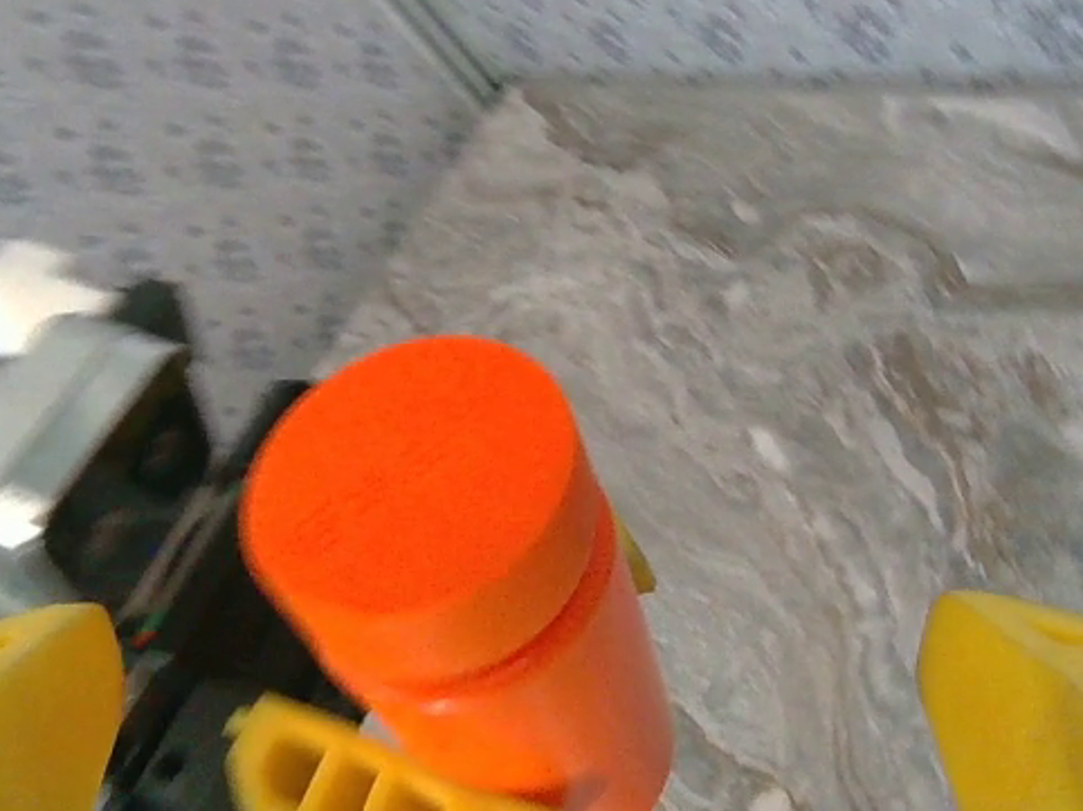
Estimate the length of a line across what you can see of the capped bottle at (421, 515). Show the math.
Physical size: about 8.1 cm
Opposite edges: (357, 361), (539, 799)
Apparent size = sqrt((539 - 357)^2 + (799 - 361)^2) = 474 px
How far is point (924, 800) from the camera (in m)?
0.358
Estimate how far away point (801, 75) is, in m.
0.641
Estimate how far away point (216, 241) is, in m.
0.782
